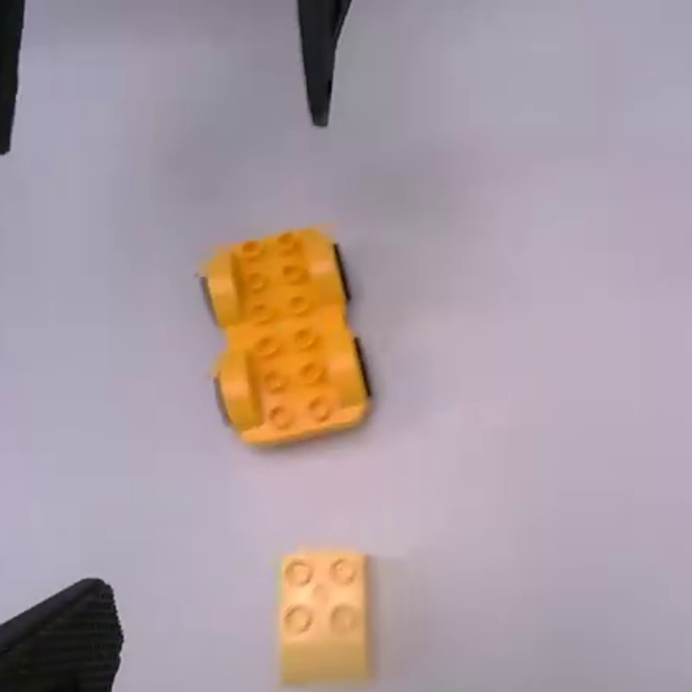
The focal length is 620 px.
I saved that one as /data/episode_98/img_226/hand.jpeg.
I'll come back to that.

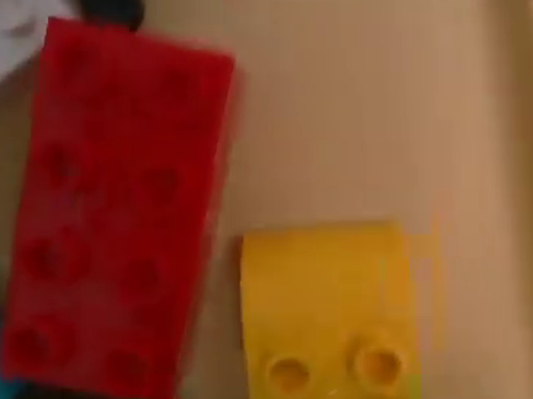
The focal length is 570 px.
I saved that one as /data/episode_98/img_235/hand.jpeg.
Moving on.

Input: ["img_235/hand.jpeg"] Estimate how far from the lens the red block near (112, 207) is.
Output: around 9.9 cm
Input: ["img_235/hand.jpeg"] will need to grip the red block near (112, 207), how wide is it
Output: around 3.3 cm
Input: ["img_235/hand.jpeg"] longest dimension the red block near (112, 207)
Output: around 6.4 cm
